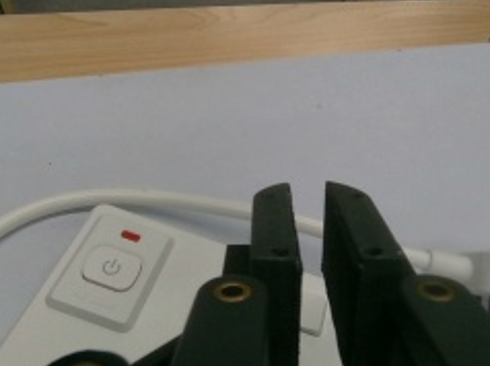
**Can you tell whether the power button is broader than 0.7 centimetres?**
Yep.

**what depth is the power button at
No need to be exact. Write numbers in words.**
Fifteen centimetres.

